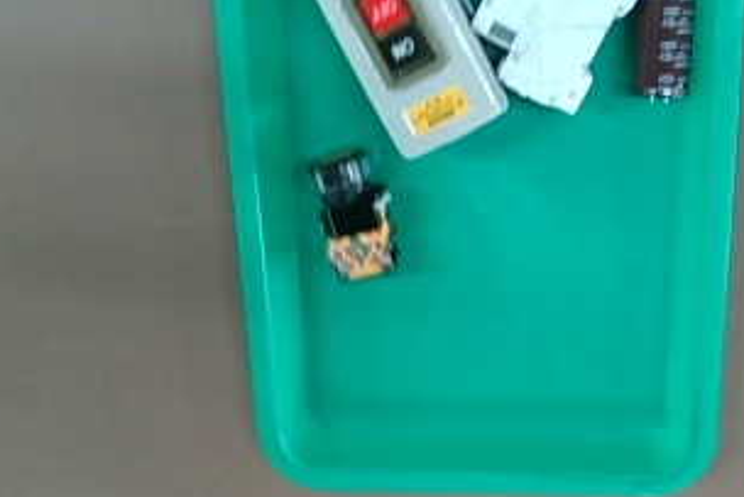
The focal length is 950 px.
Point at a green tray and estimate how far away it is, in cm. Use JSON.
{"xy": [534, 351], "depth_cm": 55.3}
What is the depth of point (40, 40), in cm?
51.4
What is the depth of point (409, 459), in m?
0.562
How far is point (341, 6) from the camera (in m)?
0.448
